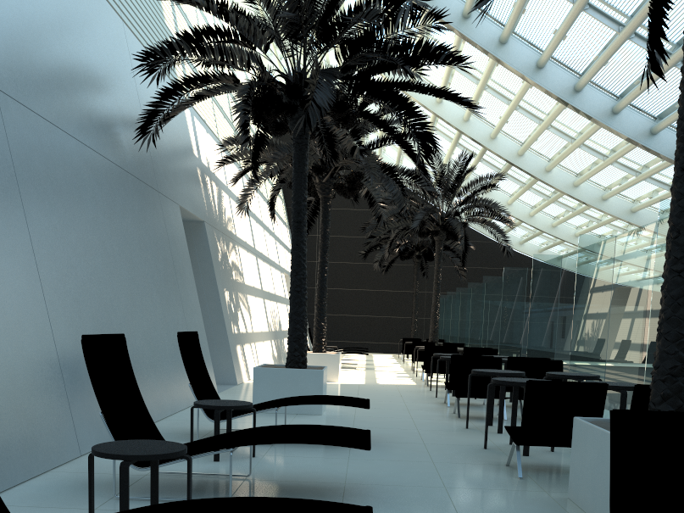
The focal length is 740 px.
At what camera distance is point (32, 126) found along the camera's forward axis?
752 centimetres

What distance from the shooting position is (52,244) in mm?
7250

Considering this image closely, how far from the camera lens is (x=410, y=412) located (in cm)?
1104

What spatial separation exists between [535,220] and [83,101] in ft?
73.4

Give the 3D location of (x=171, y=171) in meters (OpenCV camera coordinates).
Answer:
(-2.87, -1.38, 13.15)

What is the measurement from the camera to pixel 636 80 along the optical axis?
1566cm

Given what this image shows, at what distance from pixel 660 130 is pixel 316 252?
2104cm

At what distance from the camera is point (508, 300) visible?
52.4 ft

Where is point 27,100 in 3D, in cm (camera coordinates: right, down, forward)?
(-298, -143, 757)

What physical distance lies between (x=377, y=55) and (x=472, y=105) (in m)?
1.60

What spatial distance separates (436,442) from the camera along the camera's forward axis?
818 centimetres

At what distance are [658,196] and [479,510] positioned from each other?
1789 centimetres

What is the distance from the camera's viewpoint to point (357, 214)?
36006 millimetres

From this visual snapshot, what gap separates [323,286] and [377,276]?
19.0 metres

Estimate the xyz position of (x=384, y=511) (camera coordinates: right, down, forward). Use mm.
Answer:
(293, 1753, 4919)

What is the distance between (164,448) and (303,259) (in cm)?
689

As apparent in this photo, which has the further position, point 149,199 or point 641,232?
point 149,199

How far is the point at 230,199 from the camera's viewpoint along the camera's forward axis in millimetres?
19224

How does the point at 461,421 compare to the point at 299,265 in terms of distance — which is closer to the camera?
the point at 461,421

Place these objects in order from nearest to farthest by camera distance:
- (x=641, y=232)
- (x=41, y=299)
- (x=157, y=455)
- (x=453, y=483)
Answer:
(x=157, y=455), (x=453, y=483), (x=41, y=299), (x=641, y=232)

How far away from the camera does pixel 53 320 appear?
680 centimetres

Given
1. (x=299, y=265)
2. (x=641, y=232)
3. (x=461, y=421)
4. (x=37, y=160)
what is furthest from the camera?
(x=299, y=265)

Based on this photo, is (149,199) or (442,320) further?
(442,320)
